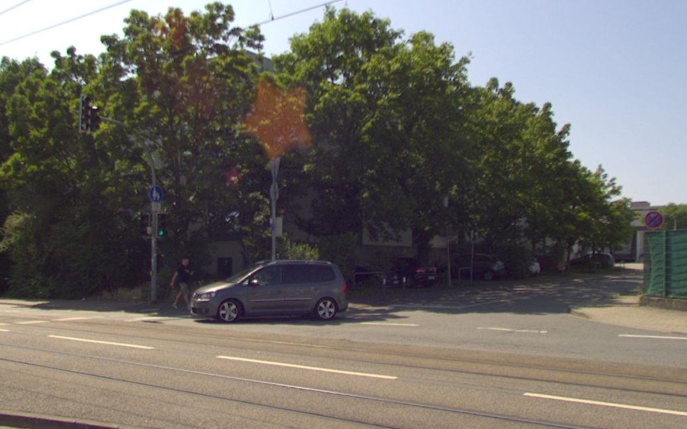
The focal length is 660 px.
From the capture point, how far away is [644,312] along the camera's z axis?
19.1m

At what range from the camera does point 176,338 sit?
40.5 feet

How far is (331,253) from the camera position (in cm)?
2512

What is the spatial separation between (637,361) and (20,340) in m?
10.6

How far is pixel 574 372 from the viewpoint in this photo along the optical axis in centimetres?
879

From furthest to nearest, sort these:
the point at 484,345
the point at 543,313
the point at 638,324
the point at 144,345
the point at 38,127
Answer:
the point at 38,127 → the point at 543,313 → the point at 638,324 → the point at 484,345 → the point at 144,345

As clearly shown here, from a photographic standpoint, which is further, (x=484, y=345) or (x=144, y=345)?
(x=484, y=345)

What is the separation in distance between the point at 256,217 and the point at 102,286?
719 cm

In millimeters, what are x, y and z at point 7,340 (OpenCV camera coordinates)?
(-6300, 2294, 11743)

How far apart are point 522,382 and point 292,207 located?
1983cm

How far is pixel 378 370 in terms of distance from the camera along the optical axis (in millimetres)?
8824

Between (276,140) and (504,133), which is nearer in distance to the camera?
(276,140)

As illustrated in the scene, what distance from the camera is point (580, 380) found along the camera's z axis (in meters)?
8.29

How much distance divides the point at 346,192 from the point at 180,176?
7.09m

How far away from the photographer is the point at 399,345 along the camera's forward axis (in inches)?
503

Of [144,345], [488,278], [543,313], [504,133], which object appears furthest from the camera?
[488,278]

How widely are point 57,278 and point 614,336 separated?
2343 cm

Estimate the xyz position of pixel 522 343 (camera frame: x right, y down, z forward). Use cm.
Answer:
(343, 245, 1327)

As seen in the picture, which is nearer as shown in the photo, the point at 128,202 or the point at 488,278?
the point at 128,202

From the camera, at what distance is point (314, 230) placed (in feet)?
93.7

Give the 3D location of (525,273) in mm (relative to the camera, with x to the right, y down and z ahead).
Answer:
(11094, 3615, 42543)

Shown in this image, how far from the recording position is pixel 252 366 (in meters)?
8.92

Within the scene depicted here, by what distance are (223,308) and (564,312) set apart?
1065 cm
